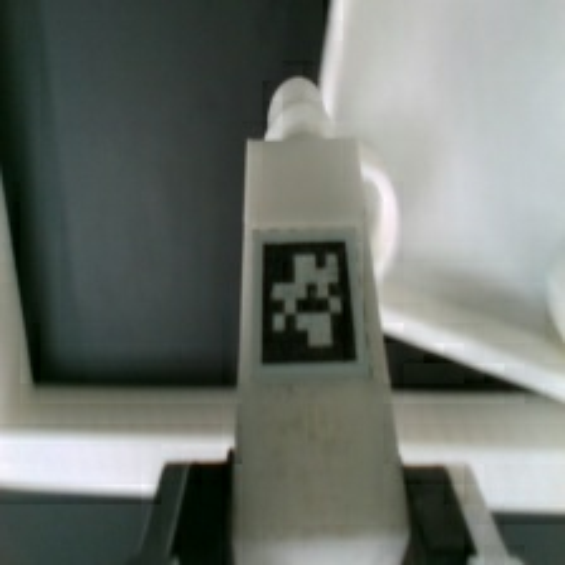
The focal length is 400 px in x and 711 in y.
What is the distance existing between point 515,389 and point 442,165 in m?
0.083

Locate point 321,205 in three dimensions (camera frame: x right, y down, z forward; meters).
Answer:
(0.008, -0.009, 0.090)

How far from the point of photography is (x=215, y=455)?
0.203 meters

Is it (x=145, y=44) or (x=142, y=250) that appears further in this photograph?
(x=142, y=250)

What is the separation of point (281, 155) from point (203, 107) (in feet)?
0.370

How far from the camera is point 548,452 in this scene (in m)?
0.189

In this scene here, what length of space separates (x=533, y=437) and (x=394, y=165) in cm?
10.1

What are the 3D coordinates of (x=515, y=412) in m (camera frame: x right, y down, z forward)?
(0.118, 0.039, 0.206)

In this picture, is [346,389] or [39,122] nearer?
[346,389]

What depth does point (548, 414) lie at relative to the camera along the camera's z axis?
20.2 centimetres

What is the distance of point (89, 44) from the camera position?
0.196 metres

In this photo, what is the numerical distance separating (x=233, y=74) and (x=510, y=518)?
0.209 meters

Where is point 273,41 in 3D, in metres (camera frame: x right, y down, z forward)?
(-0.006, -0.063, 0.188)

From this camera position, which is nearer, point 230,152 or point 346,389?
point 346,389

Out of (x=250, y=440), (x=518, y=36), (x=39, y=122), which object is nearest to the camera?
(x=250, y=440)

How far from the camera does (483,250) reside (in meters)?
0.197

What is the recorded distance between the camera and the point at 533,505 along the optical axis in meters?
0.194

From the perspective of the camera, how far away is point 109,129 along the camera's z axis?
0.204 m

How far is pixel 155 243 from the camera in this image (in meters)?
0.215

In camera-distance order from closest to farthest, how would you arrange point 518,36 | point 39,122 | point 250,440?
1. point 250,440
2. point 518,36
3. point 39,122

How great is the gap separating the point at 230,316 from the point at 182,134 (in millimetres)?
60

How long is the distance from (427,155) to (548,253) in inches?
2.61

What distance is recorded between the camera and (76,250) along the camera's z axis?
8.66 inches
